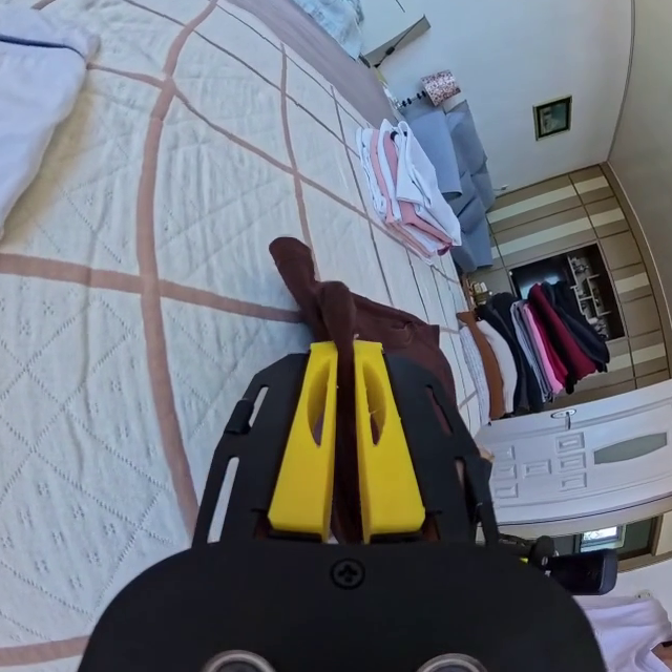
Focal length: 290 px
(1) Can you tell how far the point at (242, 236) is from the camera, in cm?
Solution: 26.5 cm from the camera.
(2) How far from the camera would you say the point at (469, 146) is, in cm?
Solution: The depth is 236.4 cm.
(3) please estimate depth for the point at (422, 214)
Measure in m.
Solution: I'd estimate 0.592 m.
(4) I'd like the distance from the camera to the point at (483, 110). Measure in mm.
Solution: Roughly 2182 mm from the viewpoint.
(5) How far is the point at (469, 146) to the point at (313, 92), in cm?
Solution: Straight line: 261.2 cm.
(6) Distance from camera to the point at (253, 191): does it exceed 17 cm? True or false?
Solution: True.
